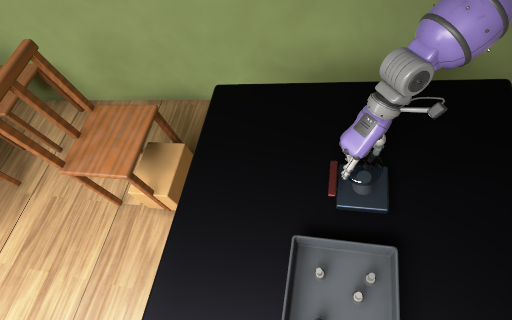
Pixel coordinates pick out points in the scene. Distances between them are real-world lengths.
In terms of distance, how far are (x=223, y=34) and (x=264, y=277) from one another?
1.313 meters

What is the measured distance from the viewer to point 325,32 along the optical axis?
59.59 inches

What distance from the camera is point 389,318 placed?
2.074 feet

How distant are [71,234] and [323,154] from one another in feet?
5.526

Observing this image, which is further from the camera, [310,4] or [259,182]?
[310,4]

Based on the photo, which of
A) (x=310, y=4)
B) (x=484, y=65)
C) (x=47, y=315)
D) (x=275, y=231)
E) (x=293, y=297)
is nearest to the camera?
(x=293, y=297)

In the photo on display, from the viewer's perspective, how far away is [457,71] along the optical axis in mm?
1574

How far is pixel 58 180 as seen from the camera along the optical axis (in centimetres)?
209.1

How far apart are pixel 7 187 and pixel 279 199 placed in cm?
223.5

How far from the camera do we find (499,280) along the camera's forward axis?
62.8 cm

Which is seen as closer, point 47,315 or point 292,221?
point 292,221

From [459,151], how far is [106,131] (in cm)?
147.8

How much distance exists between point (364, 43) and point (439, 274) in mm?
1200

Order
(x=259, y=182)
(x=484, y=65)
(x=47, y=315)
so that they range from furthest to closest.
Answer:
(x=47, y=315) > (x=484, y=65) > (x=259, y=182)

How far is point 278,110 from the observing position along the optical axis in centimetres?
96.9

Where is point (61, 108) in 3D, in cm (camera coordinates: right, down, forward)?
(-153.3, -40.6, 246.4)

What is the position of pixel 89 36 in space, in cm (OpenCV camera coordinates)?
(-97.3, -72.1, 182.6)

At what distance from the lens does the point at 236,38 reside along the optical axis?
1.644m

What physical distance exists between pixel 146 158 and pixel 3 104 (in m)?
0.971

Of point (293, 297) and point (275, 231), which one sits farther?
point (275, 231)

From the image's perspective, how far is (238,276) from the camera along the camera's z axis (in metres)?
0.746

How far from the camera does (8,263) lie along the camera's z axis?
6.073ft

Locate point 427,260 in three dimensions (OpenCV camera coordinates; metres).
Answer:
(0.370, 0.217, 0.674)
